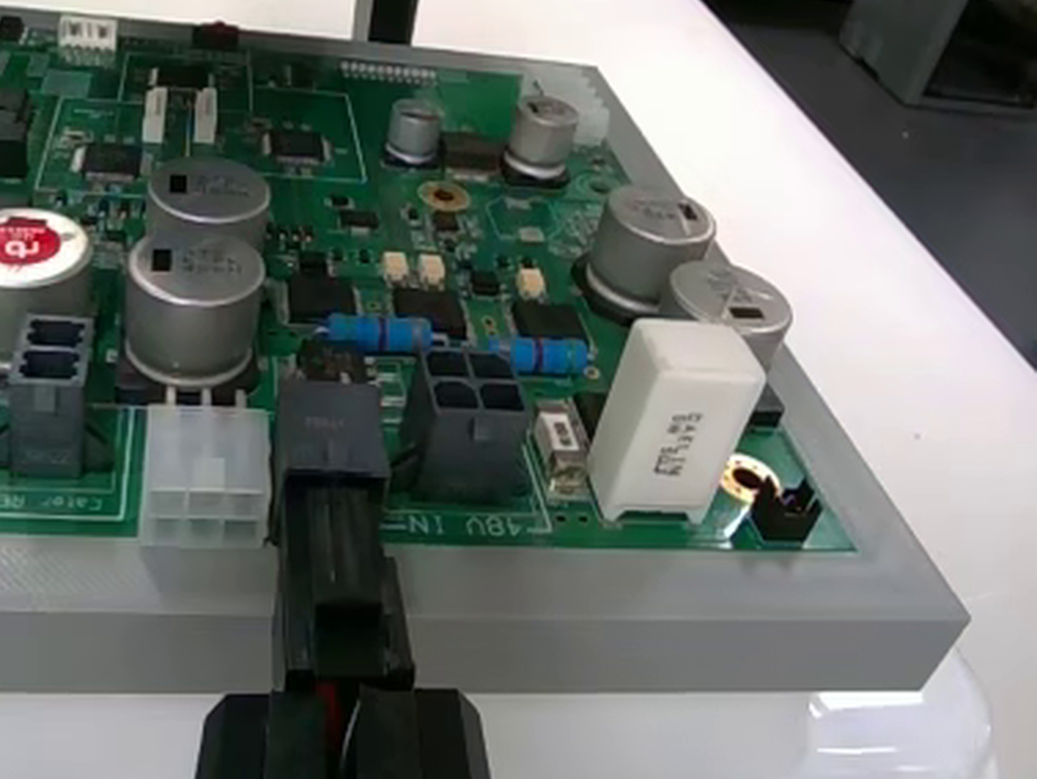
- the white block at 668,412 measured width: 16 mm
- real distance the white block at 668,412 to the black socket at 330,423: 39 mm
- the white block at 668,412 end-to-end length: 25 mm
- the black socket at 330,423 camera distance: 122 mm
